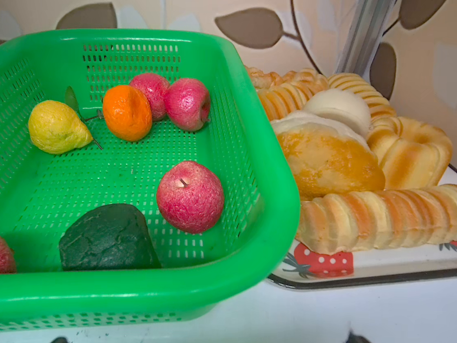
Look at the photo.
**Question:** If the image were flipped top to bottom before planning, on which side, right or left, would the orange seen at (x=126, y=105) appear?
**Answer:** left

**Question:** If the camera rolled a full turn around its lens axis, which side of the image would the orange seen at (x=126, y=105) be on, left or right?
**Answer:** left

